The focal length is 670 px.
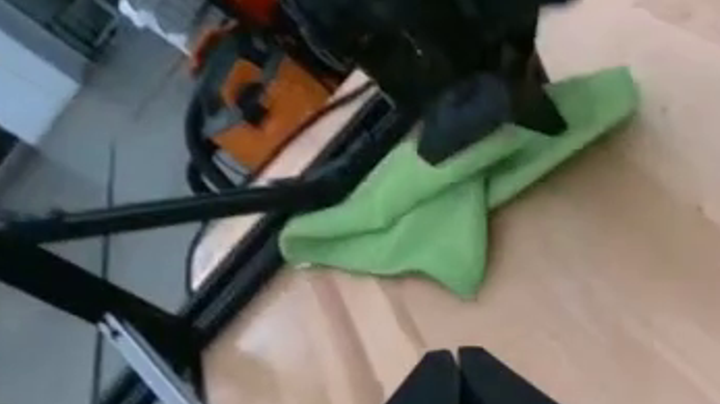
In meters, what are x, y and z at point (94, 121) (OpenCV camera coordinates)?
(-2.039, -0.610, 5.317)

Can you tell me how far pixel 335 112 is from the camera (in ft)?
2.56

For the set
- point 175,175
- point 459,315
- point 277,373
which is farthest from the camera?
point 175,175

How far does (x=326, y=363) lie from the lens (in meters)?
0.55

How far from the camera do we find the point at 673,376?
337mm

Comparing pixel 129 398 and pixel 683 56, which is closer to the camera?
pixel 683 56

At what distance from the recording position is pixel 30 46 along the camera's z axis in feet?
17.80

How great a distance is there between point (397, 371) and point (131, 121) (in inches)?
178.29

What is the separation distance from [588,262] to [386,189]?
0.651ft

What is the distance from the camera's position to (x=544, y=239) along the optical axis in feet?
1.48

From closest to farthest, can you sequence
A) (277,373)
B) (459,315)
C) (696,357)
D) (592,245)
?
(696,357) → (592,245) → (459,315) → (277,373)

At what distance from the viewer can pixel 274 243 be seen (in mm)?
686

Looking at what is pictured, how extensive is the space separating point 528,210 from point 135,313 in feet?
1.33

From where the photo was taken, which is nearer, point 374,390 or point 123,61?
point 374,390

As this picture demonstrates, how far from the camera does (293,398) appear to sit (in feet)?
1.82

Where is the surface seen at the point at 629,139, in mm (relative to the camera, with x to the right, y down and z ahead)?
(180, -41, 446)

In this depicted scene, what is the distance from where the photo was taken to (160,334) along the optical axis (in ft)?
2.24

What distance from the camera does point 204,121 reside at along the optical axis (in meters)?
2.44

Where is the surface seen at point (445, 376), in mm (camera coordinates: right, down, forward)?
(12, 24, 91)

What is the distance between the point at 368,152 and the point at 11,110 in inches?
218.84

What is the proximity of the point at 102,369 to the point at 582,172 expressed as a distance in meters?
2.88

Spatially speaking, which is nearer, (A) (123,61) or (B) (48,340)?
(B) (48,340)

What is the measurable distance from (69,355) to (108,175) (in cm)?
147.4
